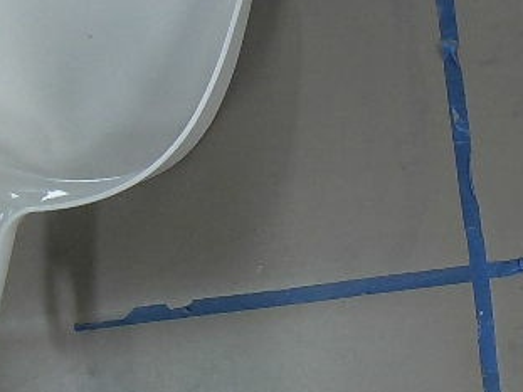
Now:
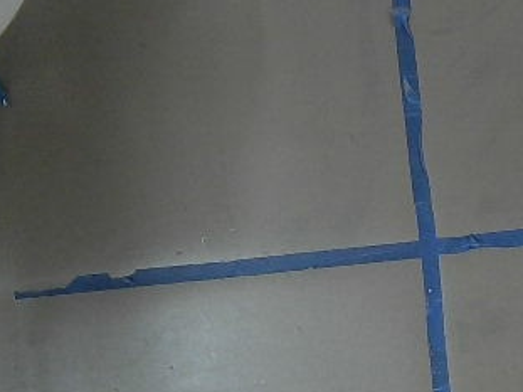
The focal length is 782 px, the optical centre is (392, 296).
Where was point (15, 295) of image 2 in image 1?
[75, 327]
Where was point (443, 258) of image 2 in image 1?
[494, 281]
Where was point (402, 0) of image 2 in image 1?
[450, 33]
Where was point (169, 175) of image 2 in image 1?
[224, 207]
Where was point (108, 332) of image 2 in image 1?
[166, 361]
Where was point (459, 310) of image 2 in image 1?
[511, 332]
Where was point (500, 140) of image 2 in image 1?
out of view
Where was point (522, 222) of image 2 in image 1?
out of view
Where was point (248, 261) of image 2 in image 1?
[302, 289]
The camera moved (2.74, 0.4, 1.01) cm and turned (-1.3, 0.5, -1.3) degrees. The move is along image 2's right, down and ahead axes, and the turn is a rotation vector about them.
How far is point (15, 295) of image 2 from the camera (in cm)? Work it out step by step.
Match in image 1: (75, 327)
Lens distortion: small
Without the rotation = (75, 327) rotated by (1.3, -0.5, 1.3) degrees = (67, 302)
Disparity in x = 67 - 15 = 52 px
Pixels from centre = 67 - 392 = -325 px
Depth = (focal length * move right - pixels from centre * move ahead) / disparity = (782 * 2.74 - (-325) * 1.01) / 52 = (2142.68 - (-328.25)) / 52 = 2470.93 / 52 = 47.5 cm
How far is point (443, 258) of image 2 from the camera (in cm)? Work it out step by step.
Match in image 1: (494, 281)
Lens distortion: small
Without the rotation = (494, 281) rotated by (1.3, -0.5, 1.3) degrees = (488, 266)
Disparity in x = 488 - 443 = 45 px
Pixels from centre = 488 - 392 = 96 px
Depth = (focal length * move right - pixels from centre * move ahead) / disparity = (782 * 2.74 - 96 * 1.01) / 45 = (2142.68 - 96.96) / 45 = 2045.72 / 45 = 45.5 cm
